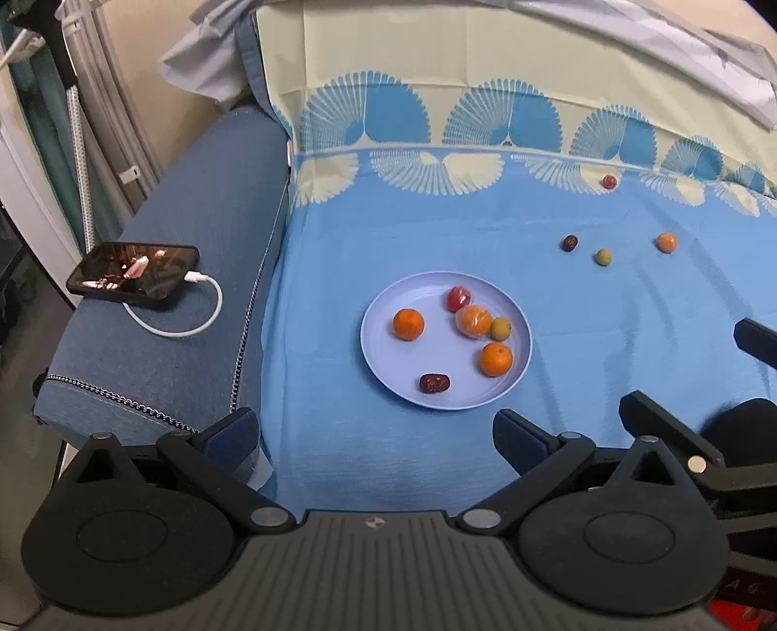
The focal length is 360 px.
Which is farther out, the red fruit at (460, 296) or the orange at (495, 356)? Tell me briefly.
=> the red fruit
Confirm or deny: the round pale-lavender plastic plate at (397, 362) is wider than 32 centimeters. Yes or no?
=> No
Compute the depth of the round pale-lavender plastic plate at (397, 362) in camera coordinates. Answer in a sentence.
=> It's about 41 centimeters away.
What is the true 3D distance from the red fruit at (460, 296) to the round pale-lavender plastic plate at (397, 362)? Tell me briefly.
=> About 11 centimeters apart.
